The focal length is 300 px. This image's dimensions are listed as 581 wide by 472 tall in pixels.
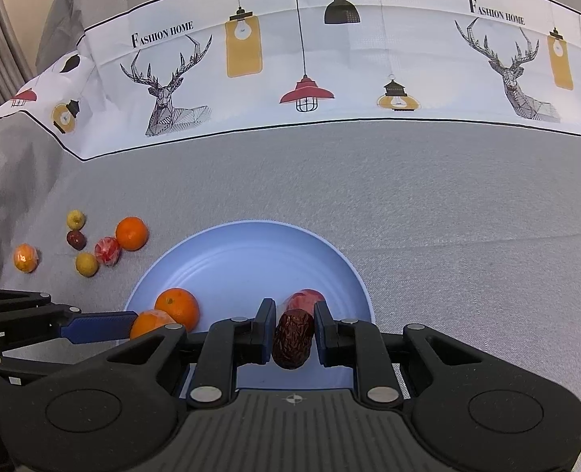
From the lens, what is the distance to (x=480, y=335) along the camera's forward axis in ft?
0.63

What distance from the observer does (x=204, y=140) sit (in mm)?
410

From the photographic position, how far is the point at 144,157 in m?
0.41

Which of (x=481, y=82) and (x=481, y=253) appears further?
(x=481, y=82)

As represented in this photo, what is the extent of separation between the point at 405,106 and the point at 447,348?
40.3cm

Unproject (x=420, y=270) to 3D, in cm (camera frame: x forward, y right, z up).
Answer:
(23.7, 11.0, -2.9)

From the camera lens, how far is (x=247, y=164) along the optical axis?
0.36 m

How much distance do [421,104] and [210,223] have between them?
0.34m

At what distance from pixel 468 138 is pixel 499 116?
10.6 cm

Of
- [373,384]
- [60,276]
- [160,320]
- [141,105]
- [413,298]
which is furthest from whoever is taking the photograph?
[141,105]

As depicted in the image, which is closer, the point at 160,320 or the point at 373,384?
the point at 373,384

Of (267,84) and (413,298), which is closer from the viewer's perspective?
(413,298)

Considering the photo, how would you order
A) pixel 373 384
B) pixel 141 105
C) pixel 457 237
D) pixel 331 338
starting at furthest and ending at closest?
pixel 141 105 → pixel 457 237 → pixel 331 338 → pixel 373 384

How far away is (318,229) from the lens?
0.28 meters

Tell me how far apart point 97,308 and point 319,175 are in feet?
0.92

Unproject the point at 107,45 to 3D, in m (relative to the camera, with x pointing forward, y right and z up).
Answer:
(0.426, -0.367, 0.381)

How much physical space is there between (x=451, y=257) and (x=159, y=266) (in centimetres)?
26.0

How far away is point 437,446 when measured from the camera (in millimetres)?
39

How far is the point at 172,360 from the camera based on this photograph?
0.07 meters

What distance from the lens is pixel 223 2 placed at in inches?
15.64

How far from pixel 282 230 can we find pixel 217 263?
0.220 ft

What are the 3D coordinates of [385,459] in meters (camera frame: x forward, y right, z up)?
(0.038, 0.016, -0.037)

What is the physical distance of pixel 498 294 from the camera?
8.20 inches
